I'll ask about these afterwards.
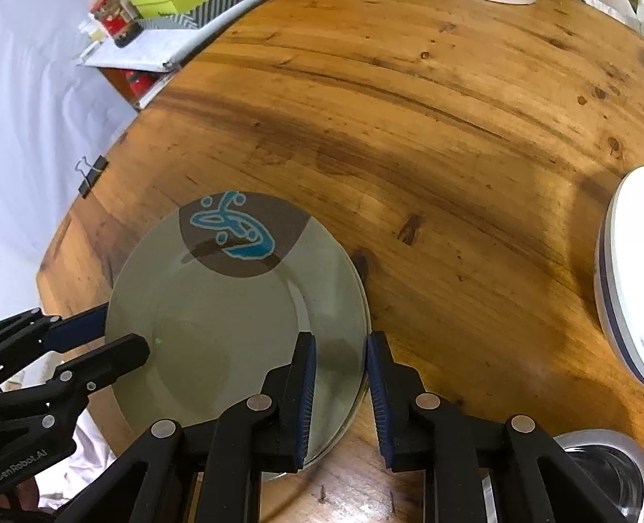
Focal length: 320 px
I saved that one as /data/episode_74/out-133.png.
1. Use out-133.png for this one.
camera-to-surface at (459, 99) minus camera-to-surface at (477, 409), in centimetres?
6.3
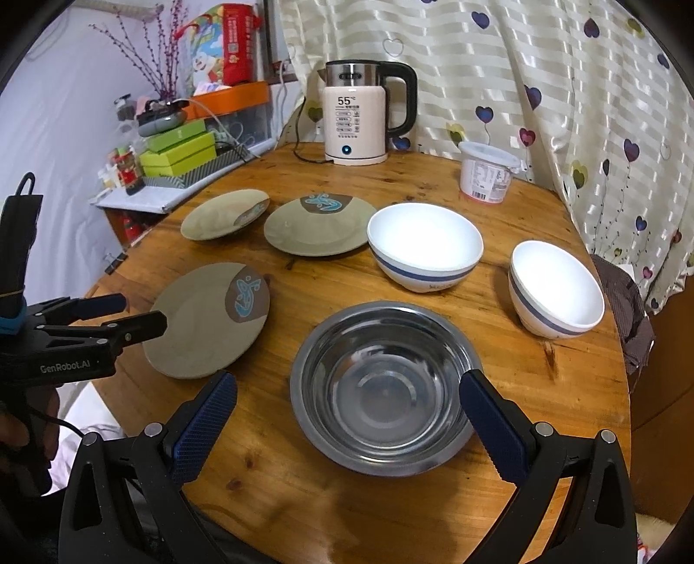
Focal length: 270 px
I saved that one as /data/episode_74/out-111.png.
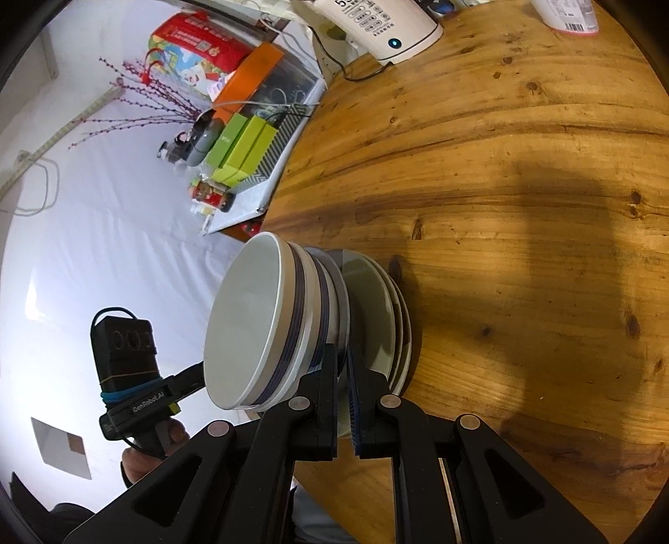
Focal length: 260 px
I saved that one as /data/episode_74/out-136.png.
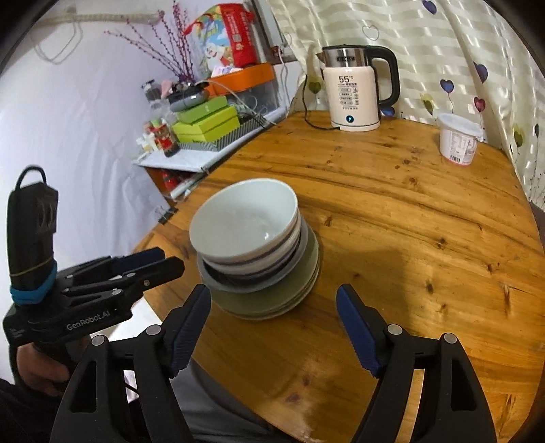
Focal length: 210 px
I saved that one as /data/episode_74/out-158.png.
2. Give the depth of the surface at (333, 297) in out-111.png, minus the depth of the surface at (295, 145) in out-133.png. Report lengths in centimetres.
5.7
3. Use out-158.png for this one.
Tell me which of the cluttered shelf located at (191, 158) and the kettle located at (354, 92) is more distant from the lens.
cluttered shelf
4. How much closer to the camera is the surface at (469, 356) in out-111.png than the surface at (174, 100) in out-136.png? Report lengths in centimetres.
47.8
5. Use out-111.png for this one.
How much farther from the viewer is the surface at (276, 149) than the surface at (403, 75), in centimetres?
26.8
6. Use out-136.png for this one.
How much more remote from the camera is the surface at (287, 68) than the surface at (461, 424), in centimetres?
48.3
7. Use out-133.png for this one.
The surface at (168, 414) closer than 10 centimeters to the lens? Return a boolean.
false
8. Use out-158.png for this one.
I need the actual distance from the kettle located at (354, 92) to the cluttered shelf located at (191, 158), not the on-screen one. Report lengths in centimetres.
54.1
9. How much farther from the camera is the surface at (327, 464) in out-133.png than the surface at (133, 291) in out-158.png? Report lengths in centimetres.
2.1
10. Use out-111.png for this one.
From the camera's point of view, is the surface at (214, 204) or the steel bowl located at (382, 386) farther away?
surface at (214, 204)
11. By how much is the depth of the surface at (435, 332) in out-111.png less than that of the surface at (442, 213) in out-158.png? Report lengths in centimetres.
5.1
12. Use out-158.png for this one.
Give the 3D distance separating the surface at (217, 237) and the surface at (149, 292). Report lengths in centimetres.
20.7
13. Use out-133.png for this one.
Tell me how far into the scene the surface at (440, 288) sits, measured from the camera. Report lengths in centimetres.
15.5
